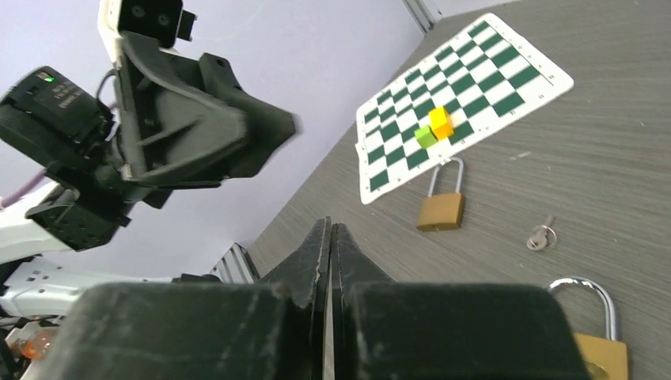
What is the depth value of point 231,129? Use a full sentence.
Measured from the camera, point 231,129 is 18 cm away.
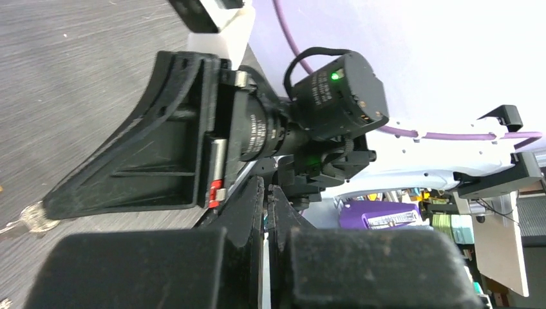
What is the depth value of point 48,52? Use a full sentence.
Measured from the camera, point 48,52 is 31 cm away.
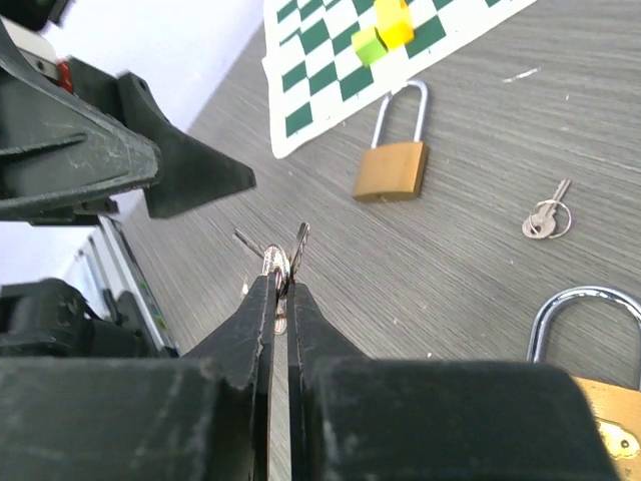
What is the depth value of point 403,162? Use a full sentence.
Measured from the camera, point 403,162 is 34 cm away.
